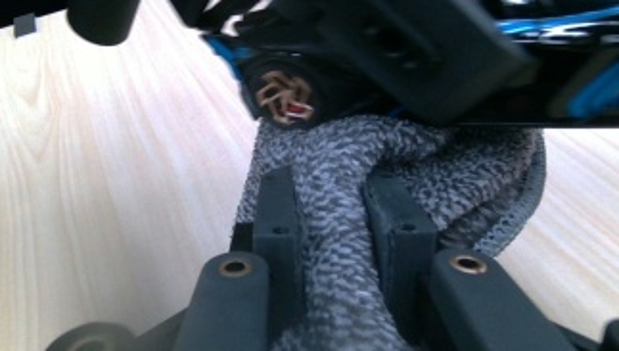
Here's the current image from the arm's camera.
Q: What is the depth value of the grey cloth at (330, 188)?
A: Depth: 0.089 m.
Q: What is the depth value of the surface at (474, 273)?
A: Approximately 0.069 m.
Q: What's the depth to the surface at (98, 16)?
A: Looks like 0.140 m.
Q: Seen from the camera, which is farther off, the surface at (202, 114) or the surface at (2, 279)?
A: The farther one is the surface at (202, 114).
